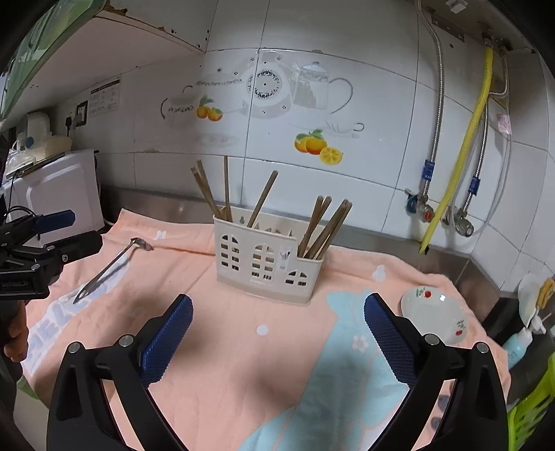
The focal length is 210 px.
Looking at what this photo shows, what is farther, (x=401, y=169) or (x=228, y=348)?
(x=401, y=169)

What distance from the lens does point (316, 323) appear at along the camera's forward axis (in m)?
0.353

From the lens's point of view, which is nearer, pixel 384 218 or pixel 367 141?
pixel 367 141

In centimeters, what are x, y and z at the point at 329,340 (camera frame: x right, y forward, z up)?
(8.9, 32.1, -17.5)

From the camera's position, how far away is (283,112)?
14.62 inches

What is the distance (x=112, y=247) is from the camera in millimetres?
401

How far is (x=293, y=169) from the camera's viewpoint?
16.64 inches

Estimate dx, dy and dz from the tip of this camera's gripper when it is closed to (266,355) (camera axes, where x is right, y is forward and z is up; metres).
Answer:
(-0.016, 0.156, -0.141)

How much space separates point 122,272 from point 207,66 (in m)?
0.485

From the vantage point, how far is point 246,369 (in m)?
0.259

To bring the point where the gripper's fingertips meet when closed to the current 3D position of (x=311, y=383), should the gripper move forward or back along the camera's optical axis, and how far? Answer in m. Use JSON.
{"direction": "forward", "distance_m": 0.117}

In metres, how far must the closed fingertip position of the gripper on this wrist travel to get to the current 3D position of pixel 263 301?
0.269

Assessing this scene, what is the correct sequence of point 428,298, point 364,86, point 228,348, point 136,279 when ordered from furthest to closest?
point 428,298 > point 136,279 > point 364,86 > point 228,348

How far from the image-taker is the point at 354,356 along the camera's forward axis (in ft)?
0.957

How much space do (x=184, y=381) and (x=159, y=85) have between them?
598mm

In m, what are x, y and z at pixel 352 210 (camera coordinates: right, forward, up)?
(0.165, 0.441, 0.056)

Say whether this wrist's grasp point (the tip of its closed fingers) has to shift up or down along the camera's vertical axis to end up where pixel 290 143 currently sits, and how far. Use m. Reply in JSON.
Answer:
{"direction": "up", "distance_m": 0.223}

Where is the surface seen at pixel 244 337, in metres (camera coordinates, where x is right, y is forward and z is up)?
(-0.051, 0.308, -0.160)

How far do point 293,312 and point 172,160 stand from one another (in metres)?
0.436

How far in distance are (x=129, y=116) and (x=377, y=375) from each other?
78.8 centimetres

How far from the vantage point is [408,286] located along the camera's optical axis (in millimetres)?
433

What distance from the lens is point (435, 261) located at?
428mm

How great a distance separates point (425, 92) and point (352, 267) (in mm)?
435

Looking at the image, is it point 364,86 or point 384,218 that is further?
point 384,218

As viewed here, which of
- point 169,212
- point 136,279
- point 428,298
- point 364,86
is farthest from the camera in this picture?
point 169,212

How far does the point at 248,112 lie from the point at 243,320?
0.395 metres

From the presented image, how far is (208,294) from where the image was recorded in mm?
375
